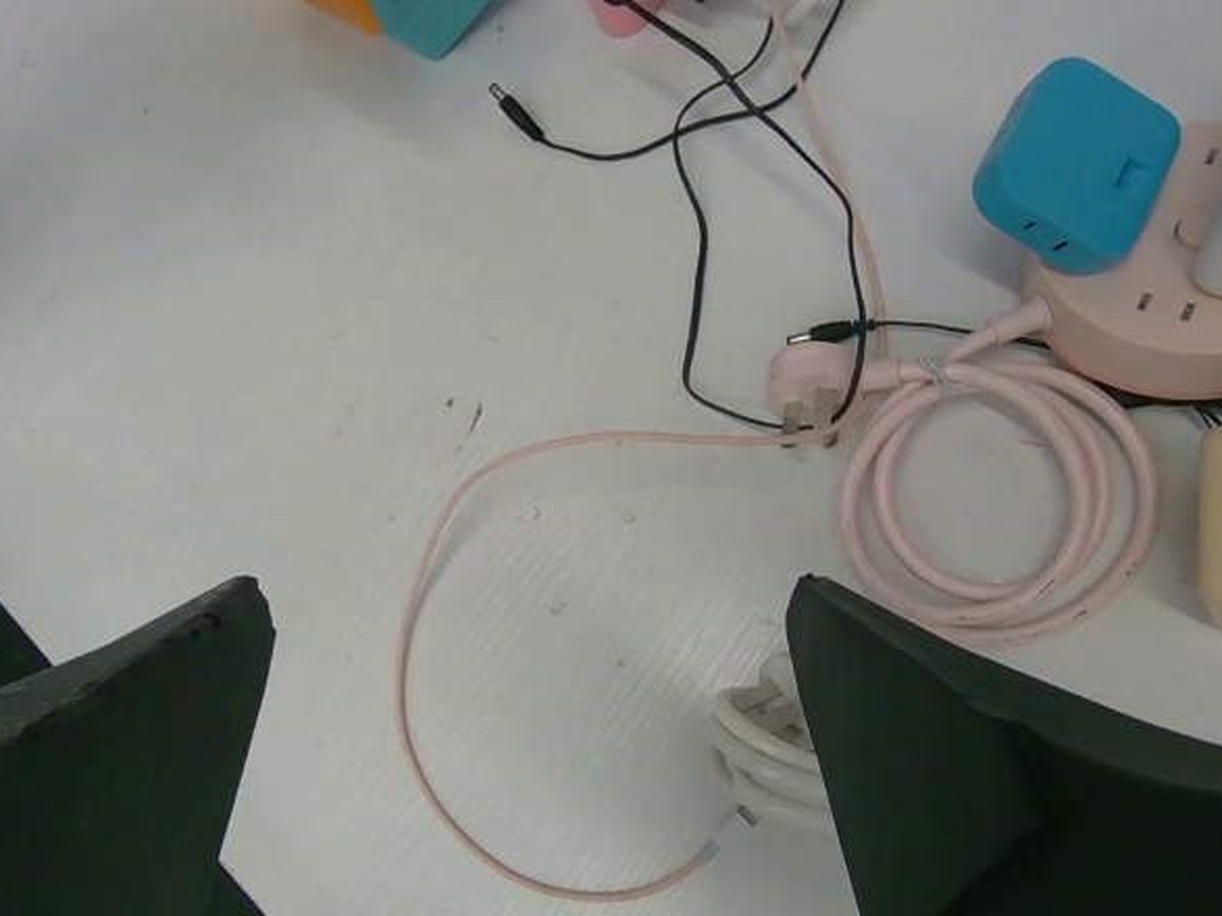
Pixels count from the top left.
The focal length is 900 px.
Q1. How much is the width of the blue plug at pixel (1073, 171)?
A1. 2.2 inches

